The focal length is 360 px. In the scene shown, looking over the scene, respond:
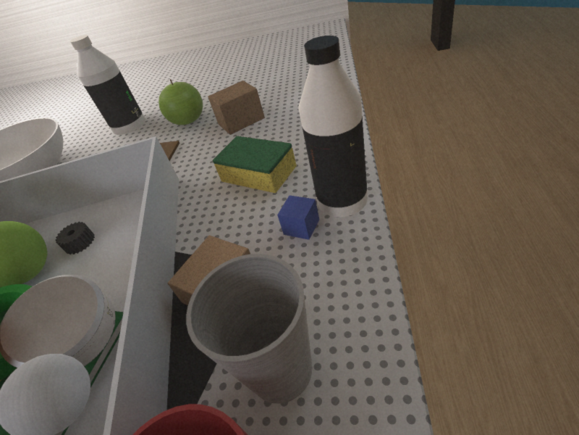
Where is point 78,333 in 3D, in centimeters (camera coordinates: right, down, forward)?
(-17.7, 9.7, 29.8)

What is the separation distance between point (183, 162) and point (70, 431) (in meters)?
0.38

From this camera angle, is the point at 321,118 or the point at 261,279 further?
the point at 321,118

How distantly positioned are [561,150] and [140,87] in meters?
1.67

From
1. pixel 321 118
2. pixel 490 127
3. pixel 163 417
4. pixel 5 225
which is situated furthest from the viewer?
pixel 490 127

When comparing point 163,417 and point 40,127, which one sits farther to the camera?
point 40,127

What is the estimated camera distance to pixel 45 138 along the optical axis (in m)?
0.67

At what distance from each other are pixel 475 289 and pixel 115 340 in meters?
1.12

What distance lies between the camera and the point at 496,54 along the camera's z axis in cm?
223.4

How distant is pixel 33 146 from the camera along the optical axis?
67.0 cm

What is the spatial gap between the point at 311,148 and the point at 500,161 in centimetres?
150.3

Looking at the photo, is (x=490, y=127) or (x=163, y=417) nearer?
(x=163, y=417)

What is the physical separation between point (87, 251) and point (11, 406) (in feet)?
0.80

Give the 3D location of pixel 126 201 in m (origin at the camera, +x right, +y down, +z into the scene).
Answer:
(-0.236, -0.024, 0.514)

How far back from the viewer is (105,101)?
63.4 cm

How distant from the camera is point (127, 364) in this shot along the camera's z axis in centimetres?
25.6

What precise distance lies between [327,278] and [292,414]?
0.414 feet

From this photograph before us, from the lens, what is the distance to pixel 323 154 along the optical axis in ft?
1.16

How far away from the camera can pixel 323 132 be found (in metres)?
0.33

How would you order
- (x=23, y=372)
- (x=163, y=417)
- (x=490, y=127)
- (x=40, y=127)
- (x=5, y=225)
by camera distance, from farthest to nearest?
(x=490, y=127)
(x=40, y=127)
(x=5, y=225)
(x=23, y=372)
(x=163, y=417)

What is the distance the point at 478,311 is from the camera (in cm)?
110.2

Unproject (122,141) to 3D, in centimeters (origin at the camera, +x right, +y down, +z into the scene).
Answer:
(-31.0, -14.2, 66.1)

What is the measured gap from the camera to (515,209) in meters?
1.35
